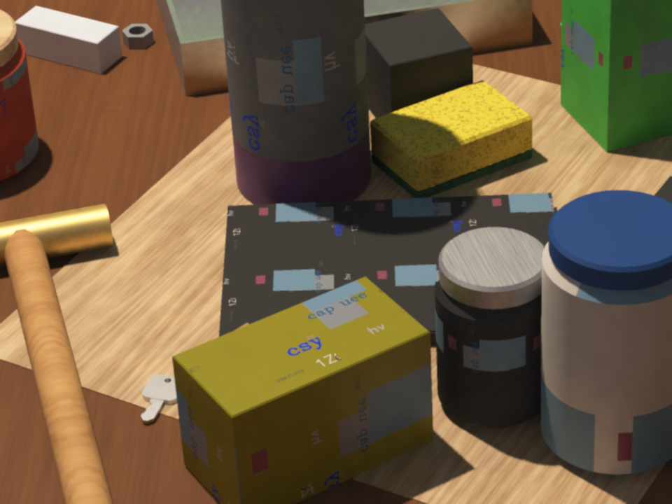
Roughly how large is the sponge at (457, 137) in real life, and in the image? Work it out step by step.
True span ≈ 10.2 cm
Endpoints: (377, 166), (526, 113)
Span in the image = √((526 - 377)² + (166 - 113)²) = 158 px
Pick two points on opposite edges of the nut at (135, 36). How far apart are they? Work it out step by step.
True span ≈ 2.2 cm
Endpoints: (122, 36), (152, 36)
Span in the image = 152 - 122 = 30 px
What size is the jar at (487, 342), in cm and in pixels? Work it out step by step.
True span ≈ 11.0 cm
Endpoints: (486, 427), (490, 227)
Span in the image = √((490 - 486)² + (427 - 227)²) = 200 px
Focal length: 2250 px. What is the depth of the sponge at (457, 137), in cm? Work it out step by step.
Depth = focal length × true span / span in the image = 2250 × 10.2 / 158 = 145.3 cm
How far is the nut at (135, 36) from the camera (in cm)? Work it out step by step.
Depth = focal length × true span / span in the image = 2250 × 2.2 / 30 = 165.0 cm
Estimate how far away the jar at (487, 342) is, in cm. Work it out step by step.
Depth = focal length × true span / span in the image = 2250 × 11.0 / 200 = 123.8 cm
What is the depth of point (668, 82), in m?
1.460
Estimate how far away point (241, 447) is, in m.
1.159
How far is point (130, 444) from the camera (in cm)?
125.2
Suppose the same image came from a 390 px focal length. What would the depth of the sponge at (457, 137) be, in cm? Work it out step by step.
Depth = focal length × true span / span in the image = 390 × 10.2 / 158 = 25.2 cm
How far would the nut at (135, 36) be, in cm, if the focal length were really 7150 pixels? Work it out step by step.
Depth = focal length × true span / span in the image = 7150 × 2.2 / 30 = 524.3 cm
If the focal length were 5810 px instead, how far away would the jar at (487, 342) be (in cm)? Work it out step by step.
Depth = focal length × true span / span in the image = 5810 × 11.0 / 200 = 319.6 cm
